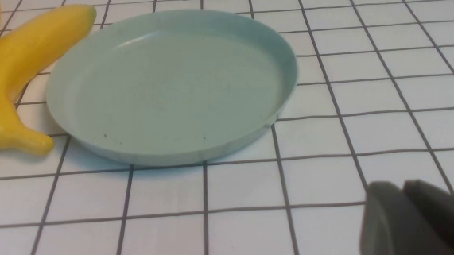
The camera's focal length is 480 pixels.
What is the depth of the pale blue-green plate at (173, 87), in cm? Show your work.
Actual span ≈ 18.0 cm
Edges: (48, 88), (293, 88)
Span in pixels = 293 − 48 = 245 px
Depth = focal length × actual span / span in pixels = 480 × 18.0 / 245 = 35.3 cm
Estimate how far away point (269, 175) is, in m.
0.303
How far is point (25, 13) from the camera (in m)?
0.468
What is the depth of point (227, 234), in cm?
27.0
